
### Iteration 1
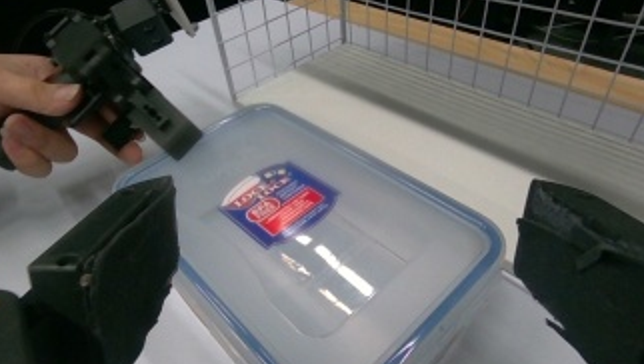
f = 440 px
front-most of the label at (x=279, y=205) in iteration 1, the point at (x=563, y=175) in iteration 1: the label at (x=279, y=205) in iteration 1

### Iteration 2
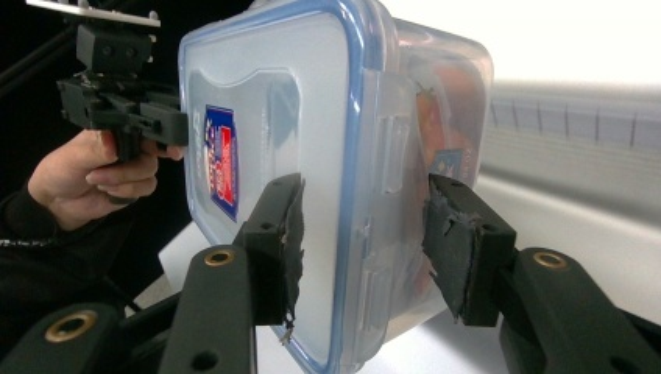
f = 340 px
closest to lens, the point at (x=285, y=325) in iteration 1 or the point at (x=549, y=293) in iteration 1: the point at (x=549, y=293) in iteration 1
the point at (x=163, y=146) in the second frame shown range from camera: 11.7 inches
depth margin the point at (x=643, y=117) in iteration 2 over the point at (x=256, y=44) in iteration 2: 7.6 inches
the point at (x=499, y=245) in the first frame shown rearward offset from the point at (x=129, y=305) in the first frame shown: 5.1 inches
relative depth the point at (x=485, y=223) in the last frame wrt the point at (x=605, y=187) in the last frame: -8.5 inches
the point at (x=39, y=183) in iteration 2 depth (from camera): 11.7 inches
